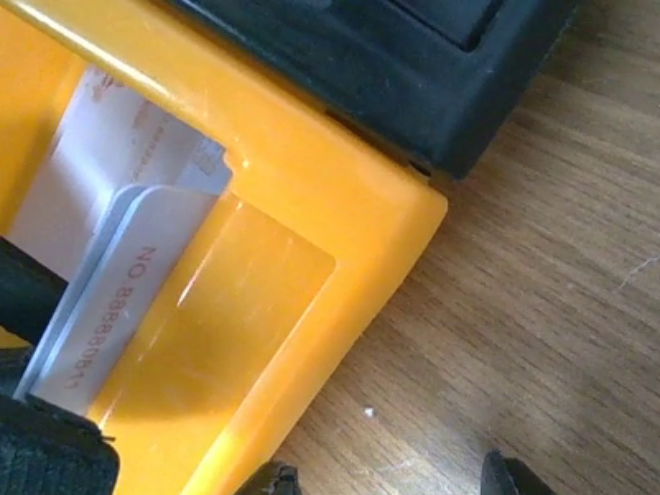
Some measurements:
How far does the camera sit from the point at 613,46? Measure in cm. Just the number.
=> 10.6
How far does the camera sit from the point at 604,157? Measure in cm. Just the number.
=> 10.3
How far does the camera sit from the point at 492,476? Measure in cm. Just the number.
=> 8.9
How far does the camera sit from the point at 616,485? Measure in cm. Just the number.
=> 9.3
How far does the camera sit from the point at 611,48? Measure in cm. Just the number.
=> 10.6
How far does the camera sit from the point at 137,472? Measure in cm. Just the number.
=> 10.3
